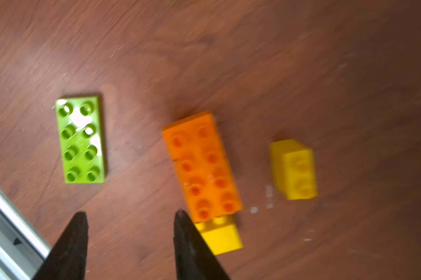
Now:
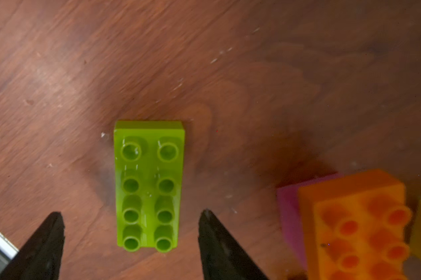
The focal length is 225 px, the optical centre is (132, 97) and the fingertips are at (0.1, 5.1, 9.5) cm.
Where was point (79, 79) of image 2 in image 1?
[37, 73]
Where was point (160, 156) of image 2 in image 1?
[80, 113]
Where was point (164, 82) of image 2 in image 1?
[85, 71]
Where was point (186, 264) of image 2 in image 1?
[118, 203]
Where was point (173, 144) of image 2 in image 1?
[88, 105]
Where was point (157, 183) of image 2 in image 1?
[81, 133]
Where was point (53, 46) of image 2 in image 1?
[21, 54]
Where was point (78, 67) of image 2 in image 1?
[36, 65]
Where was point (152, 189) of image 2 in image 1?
[81, 138]
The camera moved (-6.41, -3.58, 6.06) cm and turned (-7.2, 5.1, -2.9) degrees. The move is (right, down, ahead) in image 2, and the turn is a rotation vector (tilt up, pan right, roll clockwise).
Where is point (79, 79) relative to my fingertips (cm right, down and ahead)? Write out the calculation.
Match in image 1: (37, 73)
Lens distortion: small
With the camera's turn undone = (37, 73) rotated by (7.2, -5.1, 2.9) degrees = (12, 36)
Disparity in x = 12 − 79 = -67 px
Pixels from centre = 12 − 132 = -120 px
Depth = (focal length × move right − pixels from centre × move ahead) / disparity = (225 × (-6.41) − (-120) × 6.06) / (-67) = (-1442.25 − (-727.2)) / (-67) = -715.05 / (-67) = 10.7 cm
Right of the camera = (x − centre x) × depth / focal length = (79 − 132) × 10.7 / 225 = -2.5 cm
Down from the camera = (y − centre y) × depth / focal length = (79 − 97) × 10.7 / 225 = -0.9 cm
From the fingertips = (right, down, depth) − fingertips = (-2.5, -0.9, 10.7) − (0.1, 5.1, 9.5) = (-2.6, -6.0, 1.2) cm
Between the fingers? no
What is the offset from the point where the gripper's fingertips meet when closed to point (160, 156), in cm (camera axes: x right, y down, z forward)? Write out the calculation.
Match in image 1: (80, 113)
Lens distortion: small
With the camera's turn undone = (80, 113) rotated by (7.2, -5.1, 2.9) degrees = (58, 81)
Disparity in x = 58 − 160 = -102 px
Pixels from centre = 58 − 132 = -74 px
Depth = (focal length × move right − pixels from centre × move ahead) / disparity = (225 × (-6.41) − (-74) × 6.06) / (-102) = (-1442.25 − (-448.44)) / (-102) = -993.81 / (-102) = 9.7 cm
Right of the camera ≈ 1.2 cm
Down from the camera ≈ 2.4 cm
From the fingertips = (right, down, depth) − fingertips = (1.2, 2.4, 9.7) − (0.1, 5.1, 9.5) = (1.1, -2.7, 0.2) cm
Between the fingers? no
